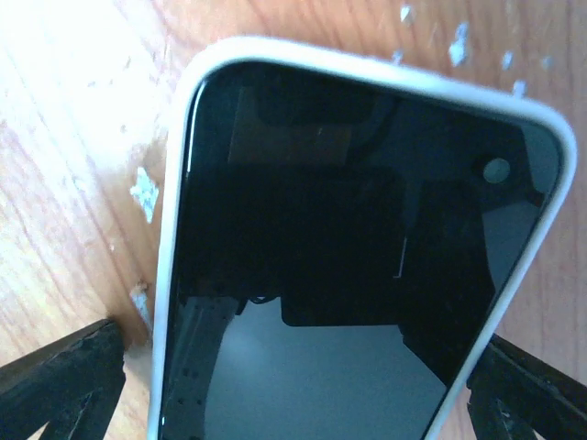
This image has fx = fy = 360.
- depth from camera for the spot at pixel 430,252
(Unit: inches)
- 3.0 in
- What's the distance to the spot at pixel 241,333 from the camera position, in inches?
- 3.3 in
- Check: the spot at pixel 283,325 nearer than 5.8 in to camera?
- yes
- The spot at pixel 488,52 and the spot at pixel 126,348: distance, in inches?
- 4.4 in
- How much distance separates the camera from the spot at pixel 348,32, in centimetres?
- 6.8 cm
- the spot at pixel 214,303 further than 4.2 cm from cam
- yes
